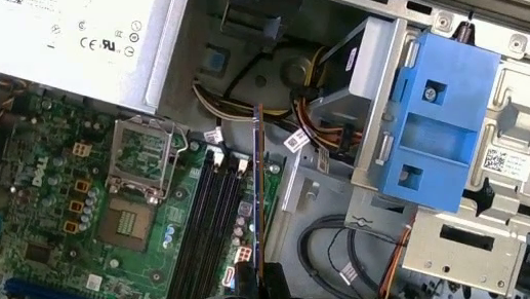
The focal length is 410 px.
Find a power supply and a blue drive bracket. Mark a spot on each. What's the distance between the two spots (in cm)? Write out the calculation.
Power supply: at (56, 12), depth ≈ 20.6 cm
Blue drive bracket: at (436, 119), depth ≈ 19.8 cm
Offset across the image ≈ 19.8 cm
Depth offset = 20.6 - 19.8 = 0.8 cm
Straight-line distance = √(offset across the image² + depth offset²) = √(19.8² + 0.8²) = 19.8 cm
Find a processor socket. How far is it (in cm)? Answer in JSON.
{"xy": [134, 213], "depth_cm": 35.0}
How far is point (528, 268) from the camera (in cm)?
23.2
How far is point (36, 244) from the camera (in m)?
0.351
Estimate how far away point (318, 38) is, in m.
0.317
